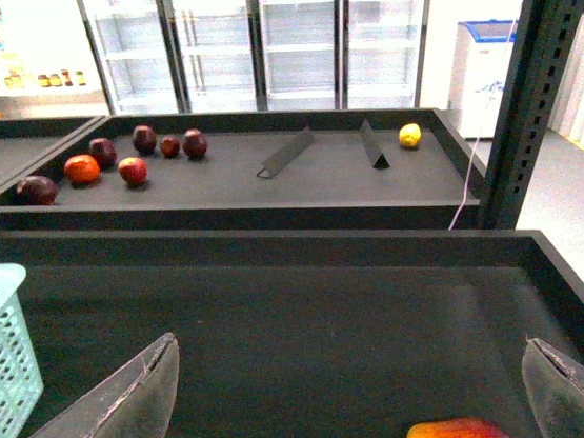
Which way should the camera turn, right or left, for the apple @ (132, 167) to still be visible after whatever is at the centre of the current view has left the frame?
left

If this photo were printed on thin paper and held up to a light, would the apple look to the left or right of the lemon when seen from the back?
right

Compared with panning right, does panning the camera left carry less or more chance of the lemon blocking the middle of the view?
less

